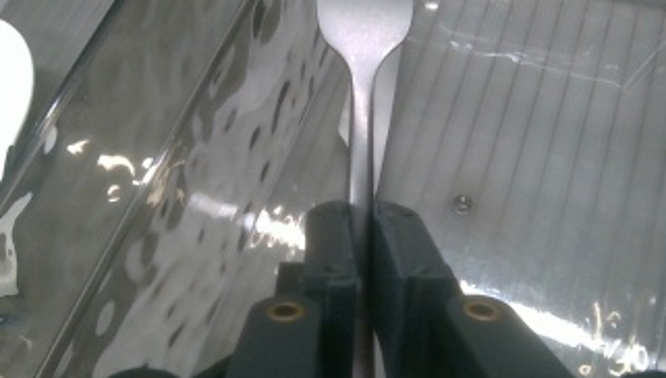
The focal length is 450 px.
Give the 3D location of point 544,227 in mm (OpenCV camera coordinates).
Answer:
(80, 15, 173)

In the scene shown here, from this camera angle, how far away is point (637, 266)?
6.49 inches

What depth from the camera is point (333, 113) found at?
0.653 feet

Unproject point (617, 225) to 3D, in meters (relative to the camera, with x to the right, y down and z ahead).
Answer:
(0.106, 0.014, 0.171)

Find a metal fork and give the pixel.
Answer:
(357, 115)

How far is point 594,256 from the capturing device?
6.60 inches

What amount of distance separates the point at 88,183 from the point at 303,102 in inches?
3.63

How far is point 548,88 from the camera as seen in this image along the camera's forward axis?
19.6 centimetres

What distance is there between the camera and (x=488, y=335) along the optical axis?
0.208ft

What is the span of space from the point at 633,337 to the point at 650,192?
0.185 feet

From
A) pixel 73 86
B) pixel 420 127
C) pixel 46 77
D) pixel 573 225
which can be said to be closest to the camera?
pixel 73 86

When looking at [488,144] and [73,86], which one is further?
[488,144]

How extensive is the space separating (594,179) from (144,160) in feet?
0.565

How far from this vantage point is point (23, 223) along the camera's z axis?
12.0 cm

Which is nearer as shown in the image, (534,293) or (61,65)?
(534,293)

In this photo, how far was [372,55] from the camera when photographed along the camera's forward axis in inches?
3.57

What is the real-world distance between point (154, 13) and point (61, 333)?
11.1 cm

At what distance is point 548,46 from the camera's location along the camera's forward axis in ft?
0.667
